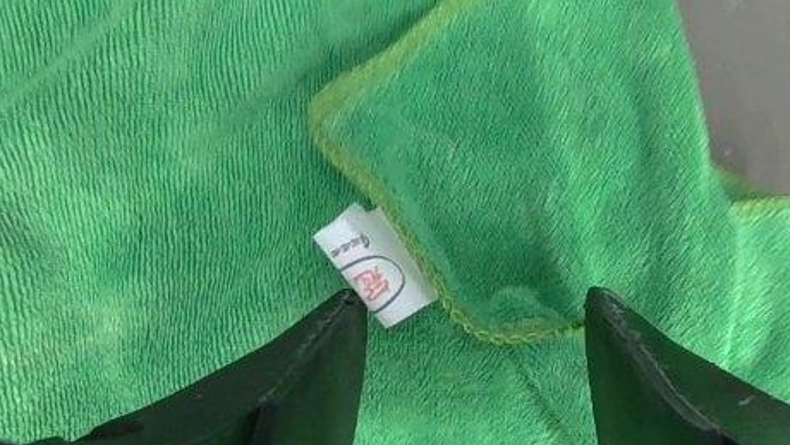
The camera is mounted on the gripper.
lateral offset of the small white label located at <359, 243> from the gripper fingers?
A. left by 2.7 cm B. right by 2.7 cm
A.
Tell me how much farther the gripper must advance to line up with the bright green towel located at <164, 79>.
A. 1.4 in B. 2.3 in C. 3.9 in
A.
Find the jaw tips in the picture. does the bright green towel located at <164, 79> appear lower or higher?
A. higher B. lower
A.
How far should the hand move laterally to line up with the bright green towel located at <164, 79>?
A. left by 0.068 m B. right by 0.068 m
A.
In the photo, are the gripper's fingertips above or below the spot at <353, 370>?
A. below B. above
B.
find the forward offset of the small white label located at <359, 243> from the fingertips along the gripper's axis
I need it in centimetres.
1.5 cm
